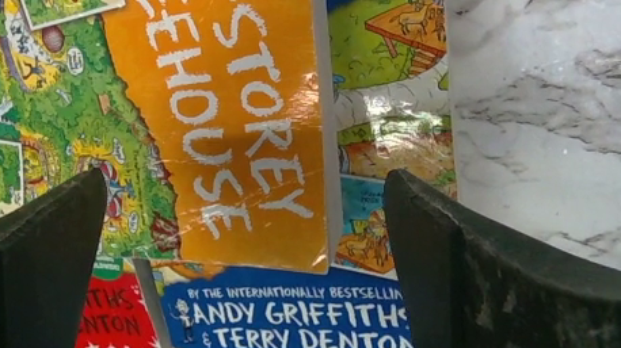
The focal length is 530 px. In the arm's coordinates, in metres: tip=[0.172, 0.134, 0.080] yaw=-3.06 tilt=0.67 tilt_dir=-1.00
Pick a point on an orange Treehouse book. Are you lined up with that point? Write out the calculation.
Orange Treehouse book: pixel (113, 15)
Going straight down, the gripper lands at: (265, 162)
Gap right in the picture ≈ -0.049 m
Gap up in the picture ≈ 0.045 m
Picture right, in the arm's axes = (cos(yaw), sin(yaw)) = (cos(-3.06), sin(-3.06)) = (-0.997, -0.082)
Picture up, in the arm's axes = (-sin(yaw), cos(yaw)) = (0.082, -0.997)
Move = gap right × picture right + gap up × picture up = -0.049 × (-0.997, -0.082) + 0.045 × (0.082, -0.997) = (0.053, -0.041) m
New position = tip + move = (0.172, 0.134) + (0.053, -0.041) = (0.225, 0.093) m
Distance to move = √(0.053² + (-0.041)²) = 0.067 m
Lined up (within 0.02 m)? 0.067 ≥ 0.02, so no
